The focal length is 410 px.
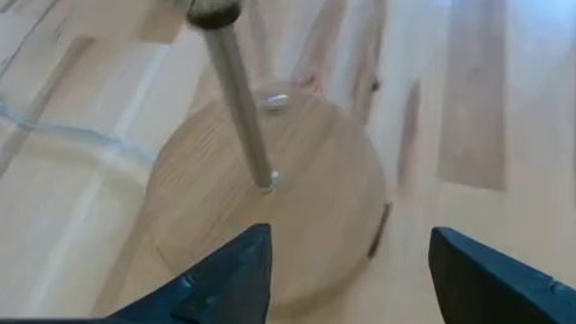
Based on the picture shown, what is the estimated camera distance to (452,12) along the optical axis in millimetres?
337

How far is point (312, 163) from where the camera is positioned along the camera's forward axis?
0.825 feet

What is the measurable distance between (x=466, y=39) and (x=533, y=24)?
0.192 ft

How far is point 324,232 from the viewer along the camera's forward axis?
23.0 cm

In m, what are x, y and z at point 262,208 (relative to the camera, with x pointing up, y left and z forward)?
(-0.027, 0.014, 0.239)

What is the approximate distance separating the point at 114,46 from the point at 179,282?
32.4 cm

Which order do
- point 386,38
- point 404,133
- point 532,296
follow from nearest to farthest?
point 532,296 < point 404,133 < point 386,38

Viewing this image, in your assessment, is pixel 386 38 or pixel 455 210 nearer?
pixel 455 210

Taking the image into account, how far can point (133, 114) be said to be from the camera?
31.0cm

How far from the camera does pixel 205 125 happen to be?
27.0cm

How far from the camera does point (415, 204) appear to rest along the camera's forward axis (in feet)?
0.841

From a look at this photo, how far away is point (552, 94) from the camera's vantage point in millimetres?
290

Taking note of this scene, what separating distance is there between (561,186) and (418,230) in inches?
3.90

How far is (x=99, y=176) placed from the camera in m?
0.285

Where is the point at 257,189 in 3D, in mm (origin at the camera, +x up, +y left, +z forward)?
(-16, 18, 244)

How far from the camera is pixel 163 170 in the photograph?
0.256 metres

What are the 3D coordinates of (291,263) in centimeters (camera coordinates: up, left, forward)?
(-5.5, -0.2, 22.1)

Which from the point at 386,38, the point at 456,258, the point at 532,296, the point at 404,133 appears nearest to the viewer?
the point at 532,296

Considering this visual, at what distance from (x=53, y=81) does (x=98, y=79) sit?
1.42 inches

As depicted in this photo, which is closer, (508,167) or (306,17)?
(508,167)

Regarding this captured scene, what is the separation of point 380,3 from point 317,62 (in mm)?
85

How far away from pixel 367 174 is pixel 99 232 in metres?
0.174

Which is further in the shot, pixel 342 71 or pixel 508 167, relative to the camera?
pixel 342 71
